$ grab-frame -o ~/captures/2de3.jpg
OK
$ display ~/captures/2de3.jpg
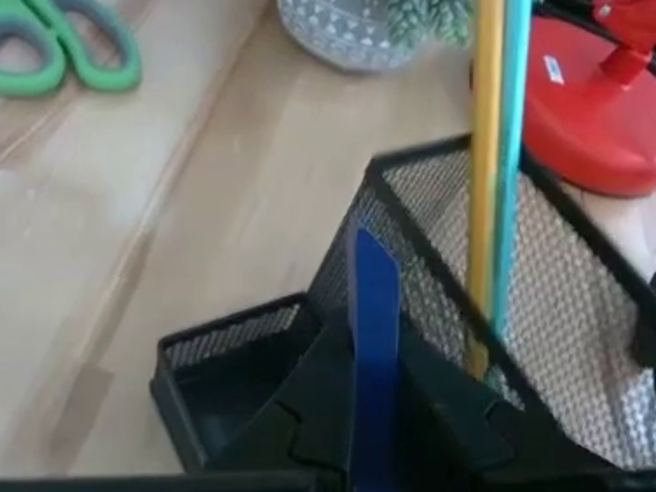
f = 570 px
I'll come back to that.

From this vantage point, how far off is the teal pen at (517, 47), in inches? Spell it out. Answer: Six inches.
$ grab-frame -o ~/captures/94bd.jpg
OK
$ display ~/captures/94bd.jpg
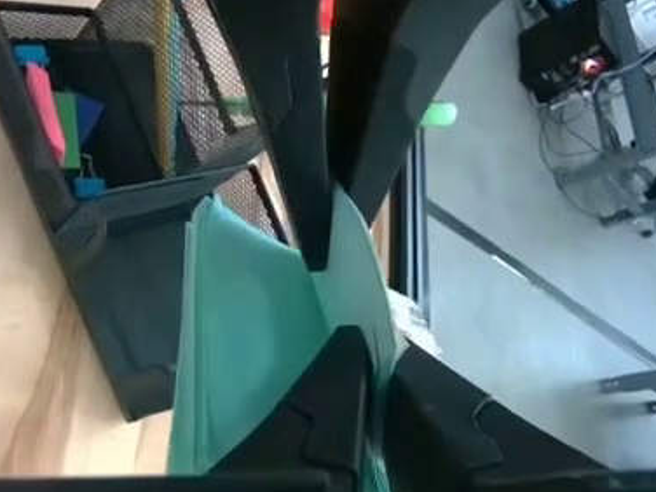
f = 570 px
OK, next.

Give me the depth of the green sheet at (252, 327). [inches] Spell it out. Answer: Four inches.
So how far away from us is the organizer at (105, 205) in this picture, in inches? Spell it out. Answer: Ten inches.
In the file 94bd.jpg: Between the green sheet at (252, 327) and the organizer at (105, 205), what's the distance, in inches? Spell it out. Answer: Seven inches.
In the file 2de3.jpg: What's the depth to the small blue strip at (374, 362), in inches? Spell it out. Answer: Four inches.
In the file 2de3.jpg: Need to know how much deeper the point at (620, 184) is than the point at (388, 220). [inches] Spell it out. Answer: Eight inches.
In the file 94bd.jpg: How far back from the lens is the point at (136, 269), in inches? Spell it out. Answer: Twelve inches.
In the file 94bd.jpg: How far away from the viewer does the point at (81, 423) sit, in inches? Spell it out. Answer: Ten inches.
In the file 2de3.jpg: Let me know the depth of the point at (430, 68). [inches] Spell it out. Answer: Fourteen inches.
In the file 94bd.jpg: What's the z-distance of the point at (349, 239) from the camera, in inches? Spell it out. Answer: Four inches.
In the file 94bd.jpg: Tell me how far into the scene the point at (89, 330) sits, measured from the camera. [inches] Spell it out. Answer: Eleven inches.
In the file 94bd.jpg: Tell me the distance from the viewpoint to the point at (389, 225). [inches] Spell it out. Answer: Nineteen inches.
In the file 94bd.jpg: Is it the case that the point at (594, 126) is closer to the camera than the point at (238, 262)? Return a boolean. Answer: False
